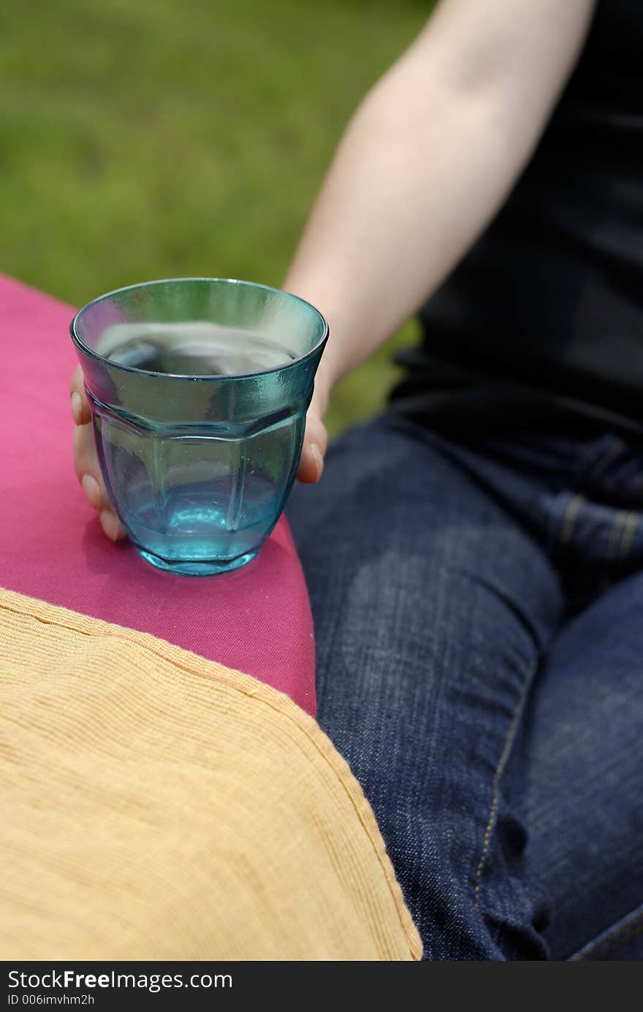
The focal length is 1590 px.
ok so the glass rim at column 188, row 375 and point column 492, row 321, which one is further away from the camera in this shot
Point column 492, row 321.
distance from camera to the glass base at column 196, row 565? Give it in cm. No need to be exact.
57 cm.
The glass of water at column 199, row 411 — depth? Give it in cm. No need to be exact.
53 cm.
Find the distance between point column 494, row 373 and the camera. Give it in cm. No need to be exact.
84 cm.
